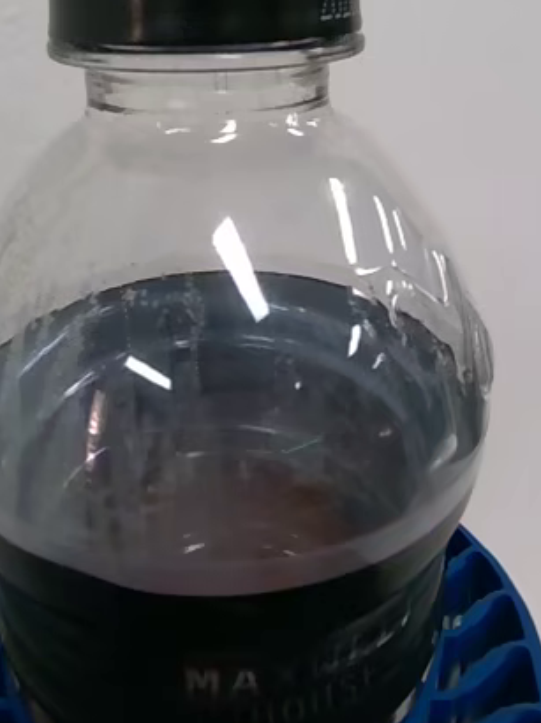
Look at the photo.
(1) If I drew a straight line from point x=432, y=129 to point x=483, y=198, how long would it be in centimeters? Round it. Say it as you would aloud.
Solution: five centimetres
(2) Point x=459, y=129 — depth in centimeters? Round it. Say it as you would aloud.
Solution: twenty-four centimetres
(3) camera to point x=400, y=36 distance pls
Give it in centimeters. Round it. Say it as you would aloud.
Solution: twenty-one centimetres
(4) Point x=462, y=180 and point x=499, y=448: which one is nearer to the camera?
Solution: point x=462, y=180
